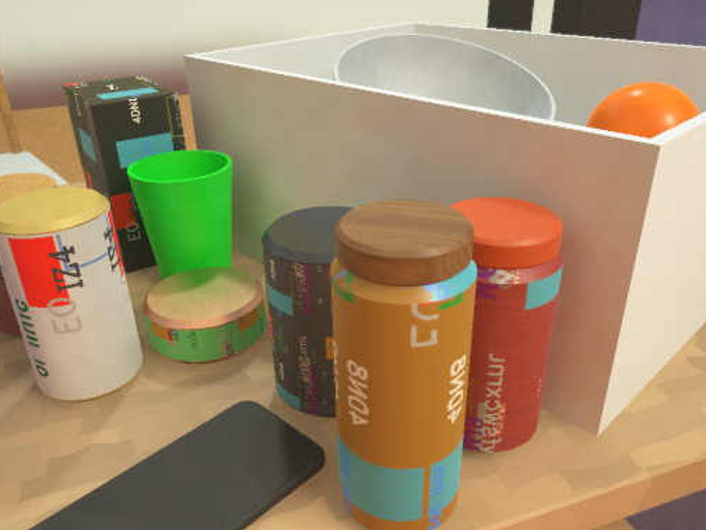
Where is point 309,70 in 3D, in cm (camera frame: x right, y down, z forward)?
(-4.3, -19.4, 62.5)

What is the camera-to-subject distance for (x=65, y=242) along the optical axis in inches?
13.47

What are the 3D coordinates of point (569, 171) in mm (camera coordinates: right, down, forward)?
(108, -47, 313)

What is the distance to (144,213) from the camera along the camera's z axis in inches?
18.67

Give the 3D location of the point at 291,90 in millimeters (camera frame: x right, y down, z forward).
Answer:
(-44, -125, 446)

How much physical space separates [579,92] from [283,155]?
0.306m

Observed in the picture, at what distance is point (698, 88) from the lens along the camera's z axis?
0.524 meters

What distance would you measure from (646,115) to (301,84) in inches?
9.55

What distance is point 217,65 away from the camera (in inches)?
19.77

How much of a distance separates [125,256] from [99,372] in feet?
0.580

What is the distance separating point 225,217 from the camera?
49.1 cm

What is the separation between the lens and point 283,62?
59.9cm

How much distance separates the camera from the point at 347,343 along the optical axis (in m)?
0.254

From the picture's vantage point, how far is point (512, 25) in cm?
243.8

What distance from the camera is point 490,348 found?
307mm
